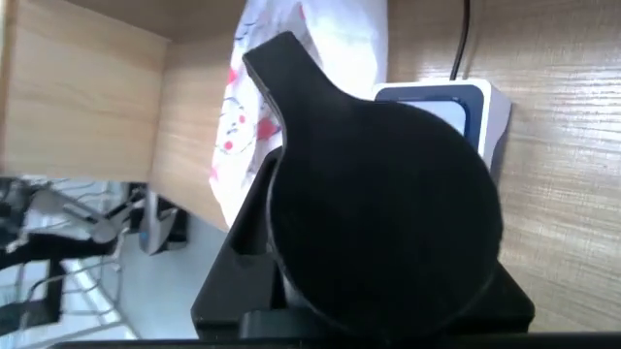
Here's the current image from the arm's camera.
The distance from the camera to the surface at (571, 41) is 9in.
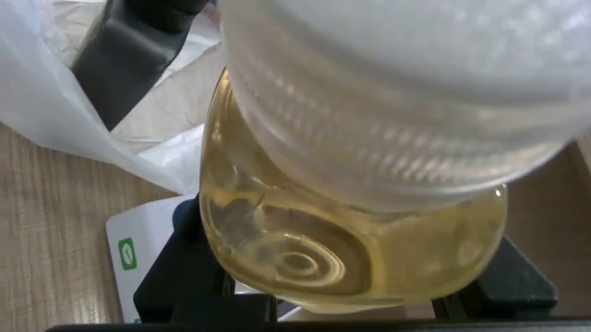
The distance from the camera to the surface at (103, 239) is 7in.
